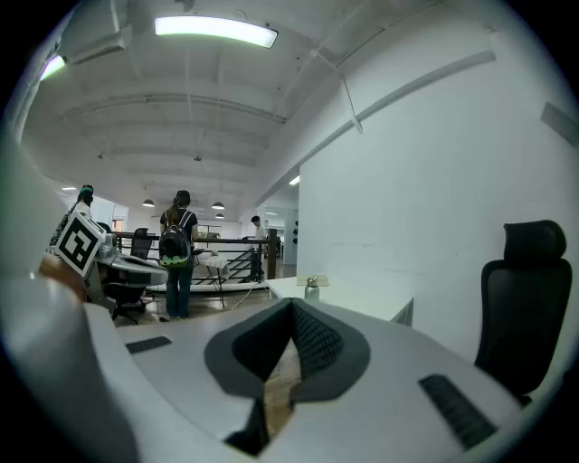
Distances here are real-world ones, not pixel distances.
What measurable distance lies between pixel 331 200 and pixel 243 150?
12.266 feet

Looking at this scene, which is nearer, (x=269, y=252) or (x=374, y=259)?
(x=374, y=259)

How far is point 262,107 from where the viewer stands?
6.751 feet

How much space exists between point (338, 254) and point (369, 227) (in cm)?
38.4

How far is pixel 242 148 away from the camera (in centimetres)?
363.8

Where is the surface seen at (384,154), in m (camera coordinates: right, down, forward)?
(0.680, -0.566, 0.818)

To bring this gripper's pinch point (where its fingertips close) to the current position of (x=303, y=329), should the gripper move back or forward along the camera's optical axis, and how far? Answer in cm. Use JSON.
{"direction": "back", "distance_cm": 2.2}

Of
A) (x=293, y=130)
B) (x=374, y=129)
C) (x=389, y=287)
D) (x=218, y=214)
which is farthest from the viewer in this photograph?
(x=218, y=214)

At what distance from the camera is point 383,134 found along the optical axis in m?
0.80

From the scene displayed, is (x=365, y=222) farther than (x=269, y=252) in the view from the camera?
No

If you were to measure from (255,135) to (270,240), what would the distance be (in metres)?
2.82

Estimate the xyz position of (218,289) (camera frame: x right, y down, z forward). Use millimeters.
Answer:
(-1450, 1170, 2379)

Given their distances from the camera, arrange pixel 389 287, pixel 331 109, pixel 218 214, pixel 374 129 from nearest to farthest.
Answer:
pixel 389 287 < pixel 374 129 < pixel 331 109 < pixel 218 214

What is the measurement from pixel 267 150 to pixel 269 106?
1403 mm

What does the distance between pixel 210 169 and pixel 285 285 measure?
5.28 m

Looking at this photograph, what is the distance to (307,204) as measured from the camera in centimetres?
170.5

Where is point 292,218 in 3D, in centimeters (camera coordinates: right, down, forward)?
(3.1, -52.5, 578.9)

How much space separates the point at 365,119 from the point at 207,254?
279.3 cm

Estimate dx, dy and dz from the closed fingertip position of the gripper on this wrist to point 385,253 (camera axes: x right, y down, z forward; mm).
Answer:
(637, 102, 698)

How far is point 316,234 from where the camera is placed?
4.927ft

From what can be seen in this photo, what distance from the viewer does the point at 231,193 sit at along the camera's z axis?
18.073 feet

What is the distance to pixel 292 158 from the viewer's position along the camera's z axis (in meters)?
2.03

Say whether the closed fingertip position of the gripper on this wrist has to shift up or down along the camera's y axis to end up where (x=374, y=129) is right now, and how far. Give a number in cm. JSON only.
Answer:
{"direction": "up", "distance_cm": 87.8}

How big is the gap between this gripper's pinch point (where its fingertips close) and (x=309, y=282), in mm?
577

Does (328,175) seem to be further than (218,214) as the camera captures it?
No

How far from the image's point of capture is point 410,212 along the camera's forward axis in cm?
67.4

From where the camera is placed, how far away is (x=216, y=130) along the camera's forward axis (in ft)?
9.06
